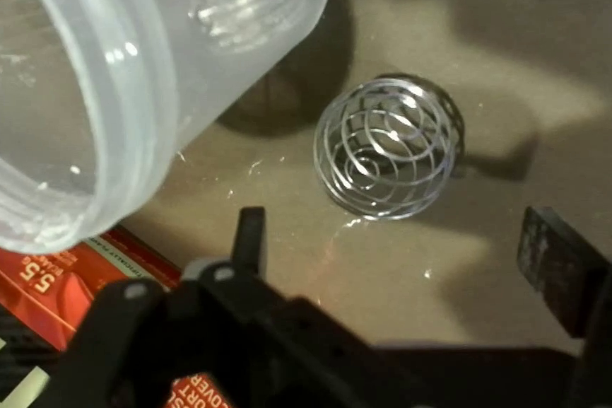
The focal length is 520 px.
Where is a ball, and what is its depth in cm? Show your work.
Position in the image: (386, 148)
Edges: (358, 86), (423, 210)
Size in the image = sqrt((423 - 358)**2 + (210 - 86)**2) = 140 px
True size ~ 6.3 cm
Depth = focal length * true size / size in the image = 520 * 6.3 / 140 = 23.4 cm
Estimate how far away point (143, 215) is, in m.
0.320
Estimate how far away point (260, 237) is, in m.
0.141
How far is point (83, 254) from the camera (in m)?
0.290
